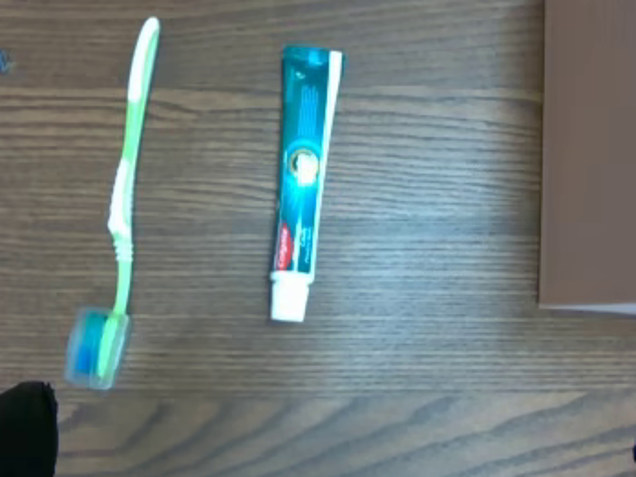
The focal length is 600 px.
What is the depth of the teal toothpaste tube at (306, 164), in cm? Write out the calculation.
Real size ≈ 14.4 cm
Endpoints: (298, 320), (313, 48)
Size in the image = √((313 - 298)² + (320 - 48)²) = 272 px
Depth = focal length × real size / size in the image = 600 × 14.4 / 272 = 31.8 cm
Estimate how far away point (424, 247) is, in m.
0.311
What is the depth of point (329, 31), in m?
0.329
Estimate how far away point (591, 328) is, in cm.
31.0
